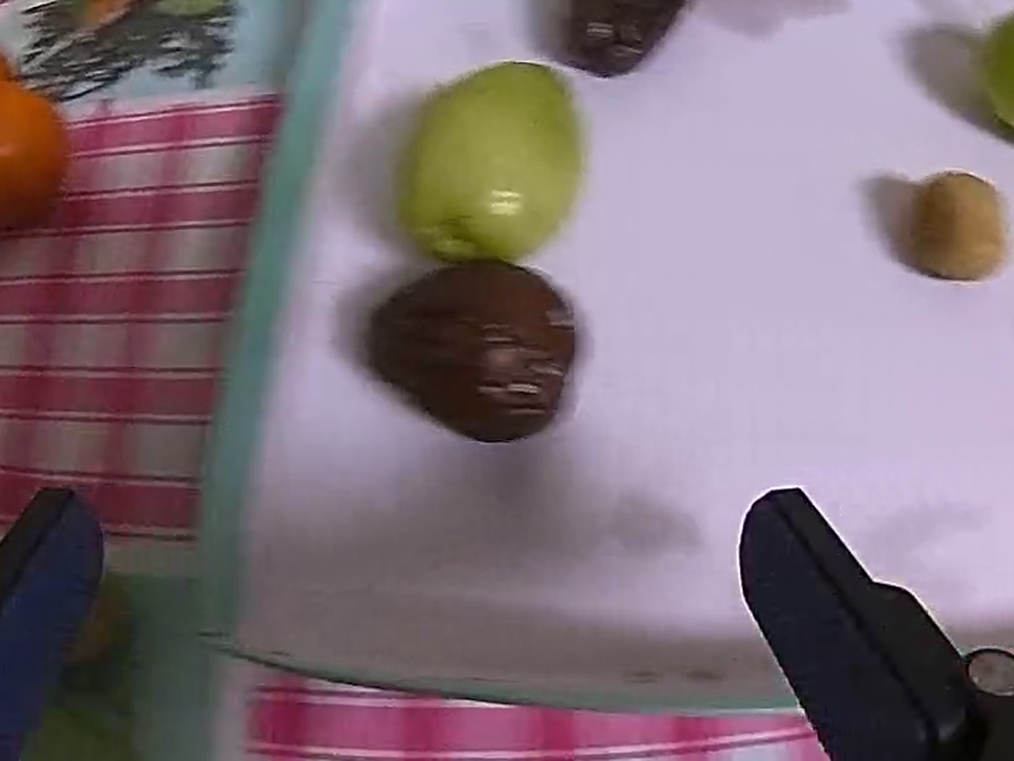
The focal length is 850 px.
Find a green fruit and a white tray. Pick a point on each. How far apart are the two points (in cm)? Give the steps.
Green fruit: pixel (491, 159), depth: about 16.4 cm
White tray: pixel (761, 341), depth: about 17.4 cm
Offset across the image: about 7.1 cm
Depth offset = 17.4 - 16.4 = 1.0 cm
Distance = sqrt(offset across the image^2 + depth offset^2) = sqrt(7.1^2 + 1.0^2) = 7.2 cm
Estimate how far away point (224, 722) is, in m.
0.15
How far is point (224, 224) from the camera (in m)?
0.21
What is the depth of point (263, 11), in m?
0.25
